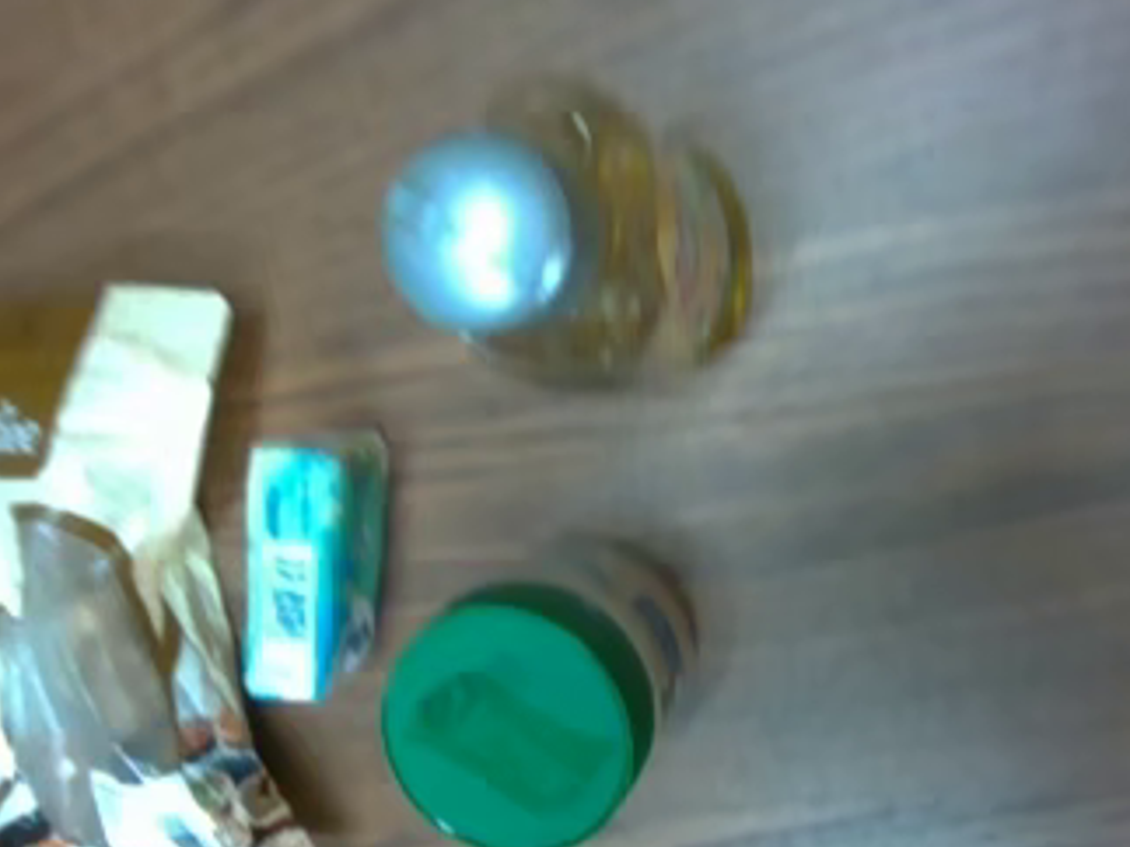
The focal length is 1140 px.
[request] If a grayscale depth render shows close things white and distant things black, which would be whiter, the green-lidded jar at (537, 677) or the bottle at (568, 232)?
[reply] the bottle
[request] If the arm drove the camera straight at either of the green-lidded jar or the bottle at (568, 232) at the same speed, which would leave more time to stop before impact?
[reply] the green-lidded jar
